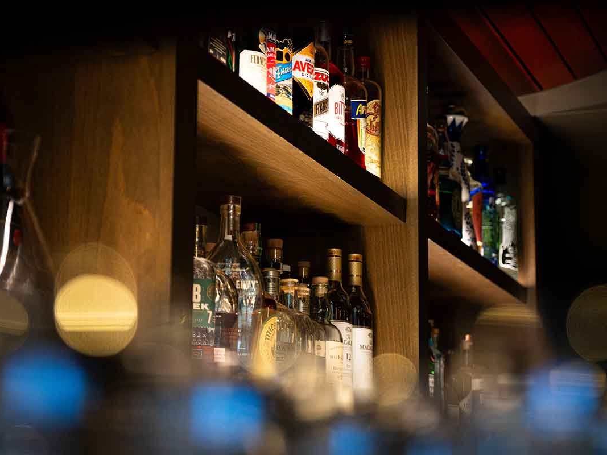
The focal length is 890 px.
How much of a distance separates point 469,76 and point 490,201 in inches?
23.3

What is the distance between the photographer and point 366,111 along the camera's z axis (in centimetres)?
172

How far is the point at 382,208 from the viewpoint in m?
1.58

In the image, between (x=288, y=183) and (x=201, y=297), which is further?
(x=288, y=183)

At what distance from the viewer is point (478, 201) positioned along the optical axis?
2.56m

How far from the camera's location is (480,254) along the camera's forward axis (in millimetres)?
2317

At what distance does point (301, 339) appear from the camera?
4.61 feet

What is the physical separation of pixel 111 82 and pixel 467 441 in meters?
1.59

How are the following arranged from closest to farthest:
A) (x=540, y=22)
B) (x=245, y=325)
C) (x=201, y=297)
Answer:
(x=201, y=297)
(x=245, y=325)
(x=540, y=22)

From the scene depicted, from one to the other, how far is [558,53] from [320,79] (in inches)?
48.6

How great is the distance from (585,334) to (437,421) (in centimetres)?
125

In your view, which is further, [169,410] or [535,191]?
[535,191]

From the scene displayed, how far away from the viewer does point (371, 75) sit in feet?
5.86

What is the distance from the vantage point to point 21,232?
2.86 ft

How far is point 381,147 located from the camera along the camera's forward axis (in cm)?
176

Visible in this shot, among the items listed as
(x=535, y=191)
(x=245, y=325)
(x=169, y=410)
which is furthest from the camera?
(x=535, y=191)

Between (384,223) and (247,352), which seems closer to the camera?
(247,352)

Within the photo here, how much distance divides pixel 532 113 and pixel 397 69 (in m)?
1.13

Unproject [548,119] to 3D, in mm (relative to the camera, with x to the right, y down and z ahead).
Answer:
(761, -335, 2753)

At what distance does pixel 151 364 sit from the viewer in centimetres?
83

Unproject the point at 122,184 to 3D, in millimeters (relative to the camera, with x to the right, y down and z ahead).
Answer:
(-176, -42, 863)

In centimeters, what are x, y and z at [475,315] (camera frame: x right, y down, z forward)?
(52, 27, 266)

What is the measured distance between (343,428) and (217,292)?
0.36m
